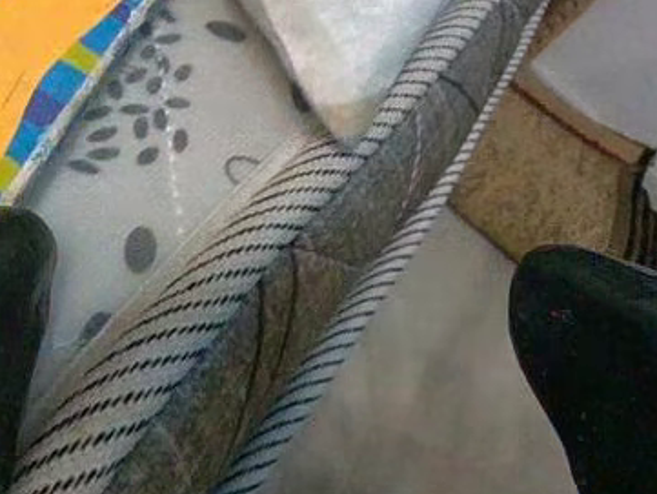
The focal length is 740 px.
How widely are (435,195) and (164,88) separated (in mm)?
70

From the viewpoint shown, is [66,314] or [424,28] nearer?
[66,314]

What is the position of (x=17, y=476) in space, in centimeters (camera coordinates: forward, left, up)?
(8.0, 3.5, -2.6)

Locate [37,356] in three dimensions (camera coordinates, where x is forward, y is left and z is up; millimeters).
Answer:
(91, 37, -14)

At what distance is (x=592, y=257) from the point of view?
0.314 feet

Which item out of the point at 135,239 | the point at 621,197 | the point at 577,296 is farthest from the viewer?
the point at 621,197

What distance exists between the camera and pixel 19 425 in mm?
82

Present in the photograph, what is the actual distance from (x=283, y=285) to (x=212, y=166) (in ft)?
0.087

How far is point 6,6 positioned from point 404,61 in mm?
69

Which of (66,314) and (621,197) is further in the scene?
(621,197)

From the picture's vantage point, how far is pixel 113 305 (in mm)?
103

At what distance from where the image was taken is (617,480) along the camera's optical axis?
0.082m

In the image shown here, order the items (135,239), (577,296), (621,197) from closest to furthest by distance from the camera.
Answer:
(577,296)
(135,239)
(621,197)

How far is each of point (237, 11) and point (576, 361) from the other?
9.5cm

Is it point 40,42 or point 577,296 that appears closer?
point 577,296

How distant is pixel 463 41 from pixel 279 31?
4.8 cm

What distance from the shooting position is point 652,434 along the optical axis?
0.075m

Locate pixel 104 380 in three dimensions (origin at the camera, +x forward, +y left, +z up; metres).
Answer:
(0.087, 0.027, -0.016)

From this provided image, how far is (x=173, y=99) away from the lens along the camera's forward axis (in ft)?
0.420

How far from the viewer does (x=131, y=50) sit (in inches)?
5.04

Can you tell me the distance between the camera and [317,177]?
0.125m

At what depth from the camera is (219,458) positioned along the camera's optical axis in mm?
100

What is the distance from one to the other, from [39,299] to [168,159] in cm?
4.3
